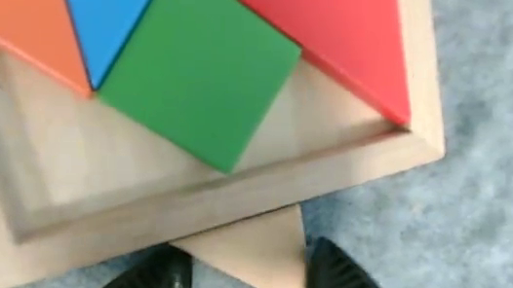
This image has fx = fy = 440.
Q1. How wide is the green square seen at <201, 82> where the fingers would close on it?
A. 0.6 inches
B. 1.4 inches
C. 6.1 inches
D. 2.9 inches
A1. B

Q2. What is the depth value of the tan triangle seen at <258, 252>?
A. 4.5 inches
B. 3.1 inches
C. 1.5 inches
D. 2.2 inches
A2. A

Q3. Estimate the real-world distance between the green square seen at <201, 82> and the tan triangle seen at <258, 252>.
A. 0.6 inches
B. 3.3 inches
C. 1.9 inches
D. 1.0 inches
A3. C

